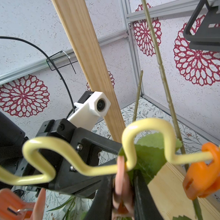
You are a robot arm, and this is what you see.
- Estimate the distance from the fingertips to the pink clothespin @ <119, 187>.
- 0.018 meters
